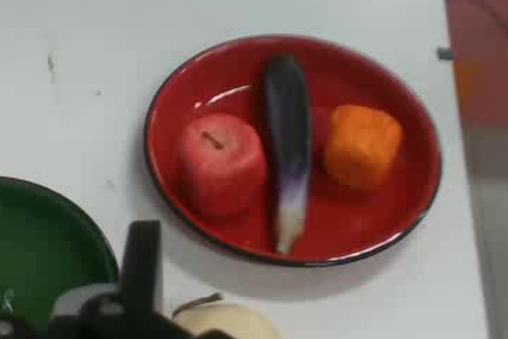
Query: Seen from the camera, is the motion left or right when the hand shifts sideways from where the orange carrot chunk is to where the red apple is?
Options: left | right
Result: left
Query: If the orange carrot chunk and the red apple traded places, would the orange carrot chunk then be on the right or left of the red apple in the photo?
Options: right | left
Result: left
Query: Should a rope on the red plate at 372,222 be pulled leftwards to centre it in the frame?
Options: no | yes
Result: yes
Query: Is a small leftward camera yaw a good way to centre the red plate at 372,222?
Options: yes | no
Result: no
